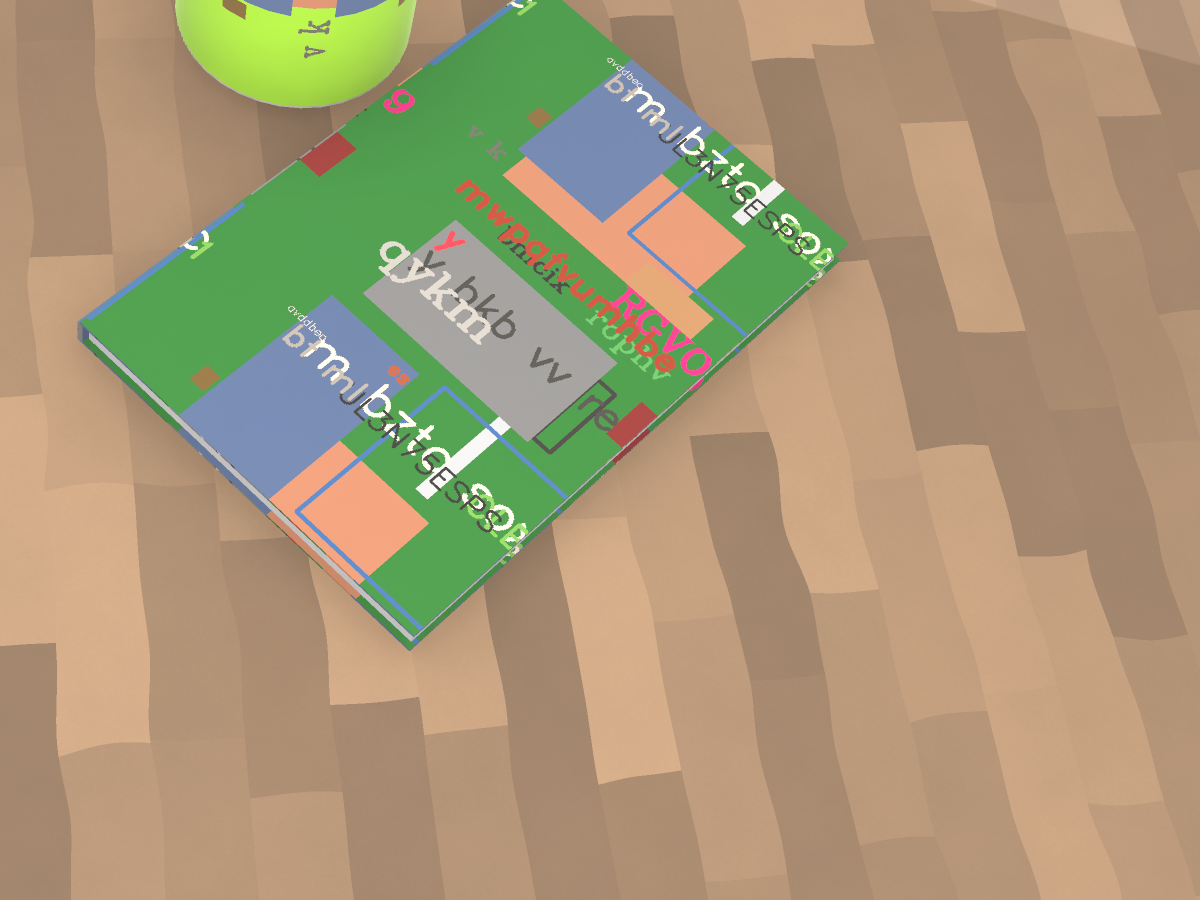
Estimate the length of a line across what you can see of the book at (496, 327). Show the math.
Real size ≈ 13.6 cm
Endpoints: (325, 139), (617, 461)
Size in the image = √((617 − 325)² + (461 − 139)²) = 435 px
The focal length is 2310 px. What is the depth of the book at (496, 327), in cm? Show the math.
Depth = focal length × real size ÷ size in the image = 2310 × 13.6 ÷ 435 = 72.2 cm
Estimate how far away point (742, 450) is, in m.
0.692
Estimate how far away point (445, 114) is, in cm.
71.6
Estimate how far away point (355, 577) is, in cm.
63.6
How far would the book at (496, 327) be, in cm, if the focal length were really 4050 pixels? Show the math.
Depth = focal length × real size ÷ size in the image = 4050 × 13.6 ÷ 435 = 126.6 cm
